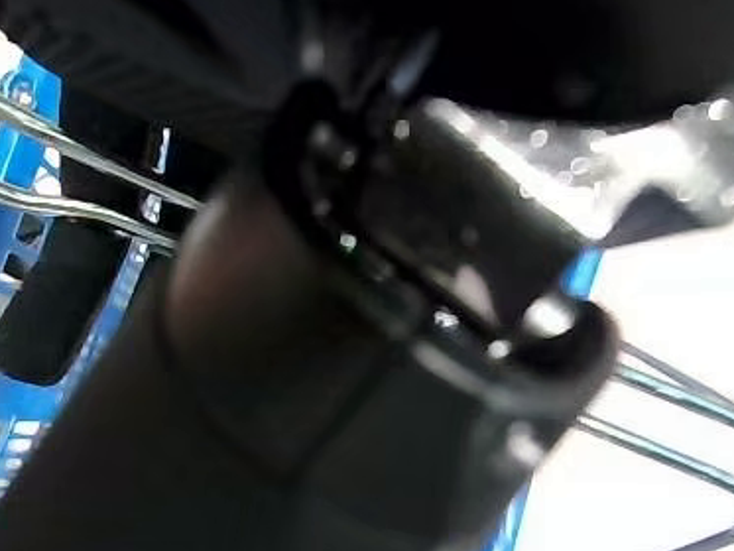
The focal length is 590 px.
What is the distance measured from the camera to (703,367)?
2.720ft

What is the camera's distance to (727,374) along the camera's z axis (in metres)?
0.850

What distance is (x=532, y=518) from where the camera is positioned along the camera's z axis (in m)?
0.719

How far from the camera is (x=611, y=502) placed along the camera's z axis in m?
0.772

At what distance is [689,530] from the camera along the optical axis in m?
0.839

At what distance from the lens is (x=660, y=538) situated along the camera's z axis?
81.5 centimetres

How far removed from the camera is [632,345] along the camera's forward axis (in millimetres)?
752

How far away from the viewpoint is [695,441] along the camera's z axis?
83.3 centimetres
